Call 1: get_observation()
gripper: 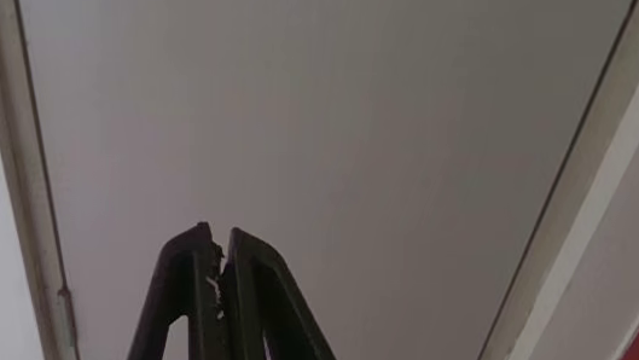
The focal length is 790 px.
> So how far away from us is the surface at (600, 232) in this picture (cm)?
approximately 82.8 centimetres
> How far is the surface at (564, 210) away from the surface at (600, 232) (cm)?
approximately 4.1 centimetres
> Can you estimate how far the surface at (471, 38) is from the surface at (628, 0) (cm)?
approximately 11.9 centimetres
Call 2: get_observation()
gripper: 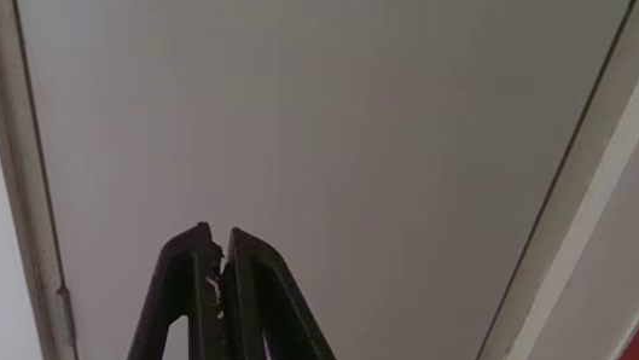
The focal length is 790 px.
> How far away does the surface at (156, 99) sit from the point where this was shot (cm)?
approximately 77.0 centimetres
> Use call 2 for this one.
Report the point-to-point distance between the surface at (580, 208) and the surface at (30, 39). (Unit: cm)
approximately 55.7 centimetres
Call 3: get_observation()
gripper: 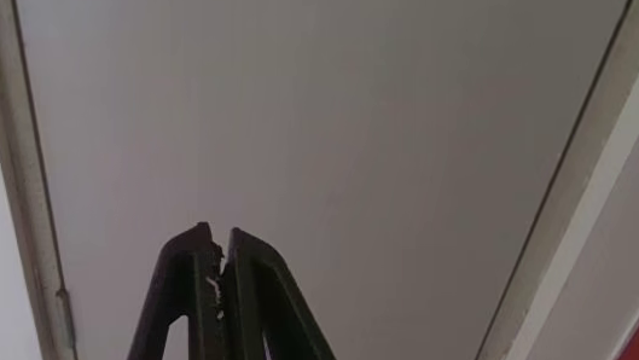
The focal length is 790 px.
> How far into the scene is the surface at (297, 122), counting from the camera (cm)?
approximately 78.9 centimetres
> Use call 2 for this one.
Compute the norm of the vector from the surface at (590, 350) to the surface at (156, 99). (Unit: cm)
approximately 55.2 centimetres
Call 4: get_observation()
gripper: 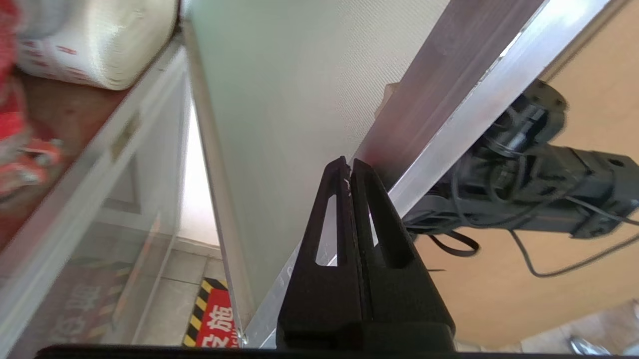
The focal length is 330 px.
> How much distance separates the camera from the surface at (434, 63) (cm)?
approximately 11.5 centimetres
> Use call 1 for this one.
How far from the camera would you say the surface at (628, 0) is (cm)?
approximately 72.5 centimetres
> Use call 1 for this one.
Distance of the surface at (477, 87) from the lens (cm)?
approximately 77.1 centimetres
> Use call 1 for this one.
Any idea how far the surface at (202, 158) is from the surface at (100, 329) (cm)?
approximately 31.2 centimetres
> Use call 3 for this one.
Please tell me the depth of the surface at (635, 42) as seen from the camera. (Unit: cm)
approximately 74.7 centimetres
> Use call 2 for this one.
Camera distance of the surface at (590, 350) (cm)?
approximately 93.4 centimetres
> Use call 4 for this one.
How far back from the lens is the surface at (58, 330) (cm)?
approximately 39.3 centimetres
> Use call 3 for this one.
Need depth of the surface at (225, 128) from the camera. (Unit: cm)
approximately 79.1 centimetres
